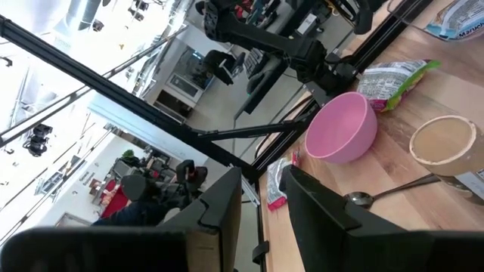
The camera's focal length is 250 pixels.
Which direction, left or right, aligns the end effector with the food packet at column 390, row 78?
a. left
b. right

b

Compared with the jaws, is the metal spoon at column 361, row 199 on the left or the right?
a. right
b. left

a

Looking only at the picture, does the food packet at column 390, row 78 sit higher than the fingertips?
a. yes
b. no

a

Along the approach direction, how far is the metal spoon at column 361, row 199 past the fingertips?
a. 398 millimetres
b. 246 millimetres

b

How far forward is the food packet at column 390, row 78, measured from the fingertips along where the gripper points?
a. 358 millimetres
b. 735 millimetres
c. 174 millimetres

a

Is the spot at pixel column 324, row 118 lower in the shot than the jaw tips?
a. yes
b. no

b

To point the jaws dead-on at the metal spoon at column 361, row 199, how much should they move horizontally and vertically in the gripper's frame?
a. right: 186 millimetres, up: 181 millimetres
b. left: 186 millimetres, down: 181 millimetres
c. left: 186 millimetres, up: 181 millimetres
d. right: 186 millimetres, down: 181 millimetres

d

